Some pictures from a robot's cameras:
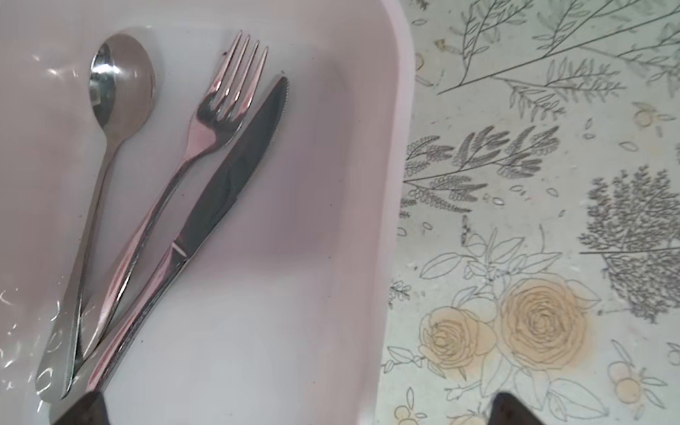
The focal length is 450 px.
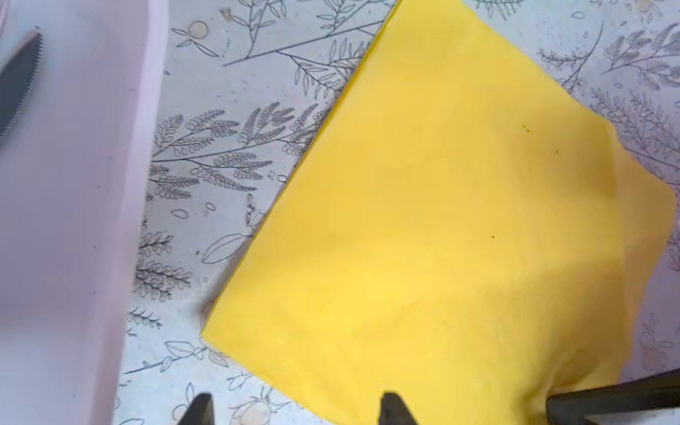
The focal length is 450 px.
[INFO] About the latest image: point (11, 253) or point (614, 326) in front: Point (11, 253)
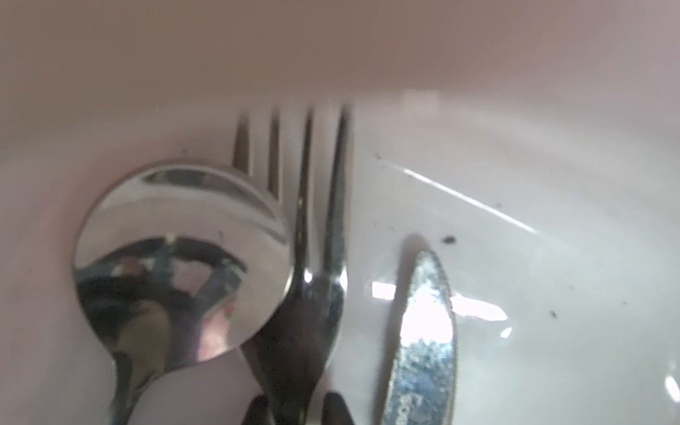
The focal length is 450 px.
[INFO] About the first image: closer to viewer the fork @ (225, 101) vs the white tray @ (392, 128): The white tray
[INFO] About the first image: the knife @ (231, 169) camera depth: 21.4 centimeters
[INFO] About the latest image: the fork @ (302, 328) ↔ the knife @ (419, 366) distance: 2.9 centimeters
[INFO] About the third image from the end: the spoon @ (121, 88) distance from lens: 20.7 centimeters
